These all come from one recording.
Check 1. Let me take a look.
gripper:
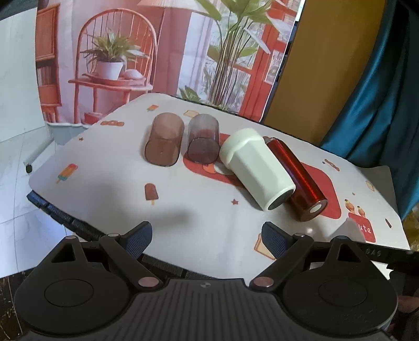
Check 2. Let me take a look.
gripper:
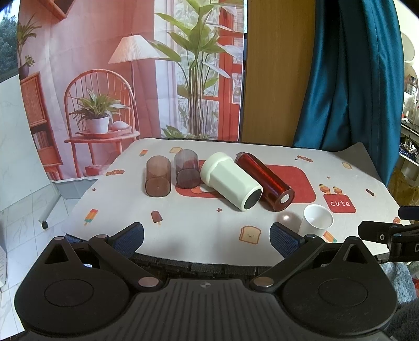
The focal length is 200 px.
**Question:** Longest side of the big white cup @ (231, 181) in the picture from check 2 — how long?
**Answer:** Around 15.3 centimeters long.

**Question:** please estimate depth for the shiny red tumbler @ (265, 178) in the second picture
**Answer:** About 45.7 centimeters from the camera.

